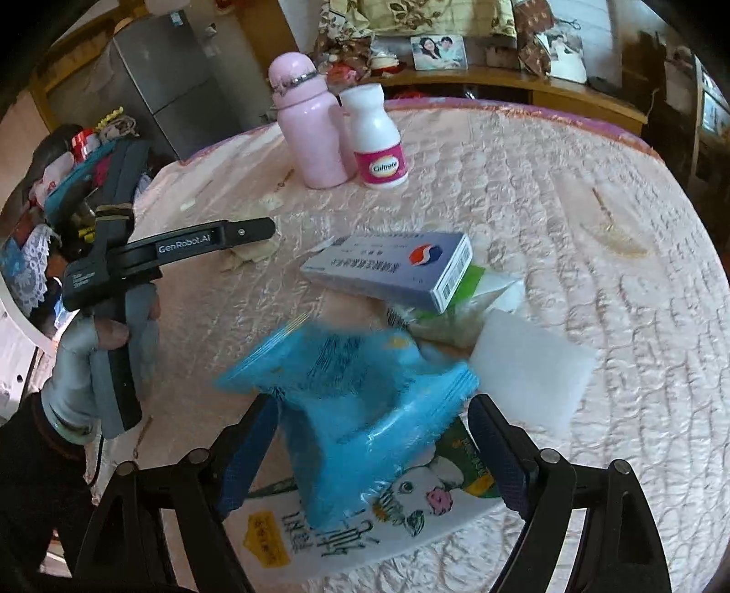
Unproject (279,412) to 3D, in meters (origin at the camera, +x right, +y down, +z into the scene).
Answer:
(-0.040, 0.040, 0.118)

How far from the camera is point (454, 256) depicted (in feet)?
0.437

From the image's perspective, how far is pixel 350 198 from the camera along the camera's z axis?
0.885ft

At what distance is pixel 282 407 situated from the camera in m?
0.120

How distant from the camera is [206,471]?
64mm

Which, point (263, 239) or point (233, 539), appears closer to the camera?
point (233, 539)

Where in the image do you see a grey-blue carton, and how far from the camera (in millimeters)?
[393, 269], 148 millimeters

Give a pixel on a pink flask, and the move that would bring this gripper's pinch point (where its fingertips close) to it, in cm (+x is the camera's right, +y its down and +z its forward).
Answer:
(306,137), offset (-6.4, -22.8, 10.9)

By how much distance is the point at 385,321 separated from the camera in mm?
179

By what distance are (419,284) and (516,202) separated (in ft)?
0.533

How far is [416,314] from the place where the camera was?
159 millimetres

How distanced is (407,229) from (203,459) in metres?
0.212

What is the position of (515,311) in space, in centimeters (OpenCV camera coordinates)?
(9.2, -0.8, 15.9)

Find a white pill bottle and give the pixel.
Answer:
(377,137)

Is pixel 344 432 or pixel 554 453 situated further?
pixel 344 432

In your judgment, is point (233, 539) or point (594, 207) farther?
point (594, 207)

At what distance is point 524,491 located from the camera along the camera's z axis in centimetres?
6.0

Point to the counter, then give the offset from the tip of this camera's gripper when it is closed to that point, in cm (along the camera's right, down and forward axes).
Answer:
(570, 192), offset (20.2, -16.9, 7.5)

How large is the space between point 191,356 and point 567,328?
0.288m

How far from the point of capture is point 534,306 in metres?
0.157

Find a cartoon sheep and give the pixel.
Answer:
(417, 497)

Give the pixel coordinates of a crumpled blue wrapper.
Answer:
[347,388]

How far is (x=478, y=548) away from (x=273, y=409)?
0.390 ft
